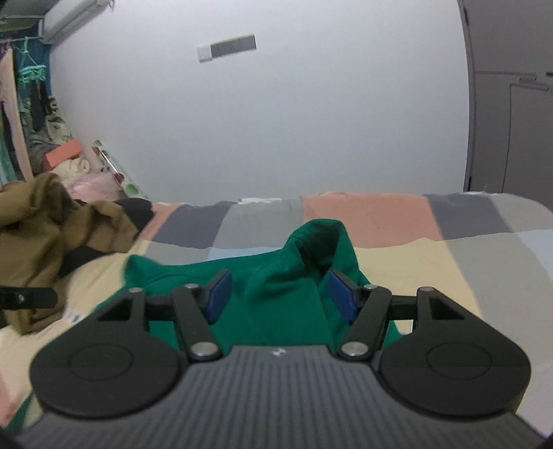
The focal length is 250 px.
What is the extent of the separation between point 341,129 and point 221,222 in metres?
1.134

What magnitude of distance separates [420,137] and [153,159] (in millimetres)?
1746

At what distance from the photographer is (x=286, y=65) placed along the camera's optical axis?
1260 mm

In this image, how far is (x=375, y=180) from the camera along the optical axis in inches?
58.90

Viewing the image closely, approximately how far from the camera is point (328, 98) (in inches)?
51.94

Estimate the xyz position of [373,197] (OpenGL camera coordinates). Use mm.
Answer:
(176, 30, -440)

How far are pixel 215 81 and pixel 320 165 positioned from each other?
0.815 metres

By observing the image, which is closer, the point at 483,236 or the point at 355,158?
the point at 483,236

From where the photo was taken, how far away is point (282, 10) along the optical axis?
1.107m

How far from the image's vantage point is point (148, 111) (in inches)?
56.22

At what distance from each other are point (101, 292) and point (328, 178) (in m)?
1.382

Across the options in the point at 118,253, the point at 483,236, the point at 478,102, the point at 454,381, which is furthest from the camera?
the point at 478,102

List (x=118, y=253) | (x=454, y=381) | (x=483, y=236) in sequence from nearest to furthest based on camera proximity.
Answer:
(x=454, y=381)
(x=483, y=236)
(x=118, y=253)

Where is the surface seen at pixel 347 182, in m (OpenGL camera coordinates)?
(0.442, 0.190, -1.525)

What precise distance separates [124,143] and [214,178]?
737 millimetres

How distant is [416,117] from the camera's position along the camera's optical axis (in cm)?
129.0

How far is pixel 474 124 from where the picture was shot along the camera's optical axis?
1199mm

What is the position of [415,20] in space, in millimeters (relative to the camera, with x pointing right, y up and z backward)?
(837, 1159, -1013)

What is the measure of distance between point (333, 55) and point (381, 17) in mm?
407

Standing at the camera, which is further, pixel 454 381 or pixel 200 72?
pixel 200 72

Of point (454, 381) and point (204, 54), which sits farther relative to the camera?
point (204, 54)

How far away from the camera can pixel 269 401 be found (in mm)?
39

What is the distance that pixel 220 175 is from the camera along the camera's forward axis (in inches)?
62.43
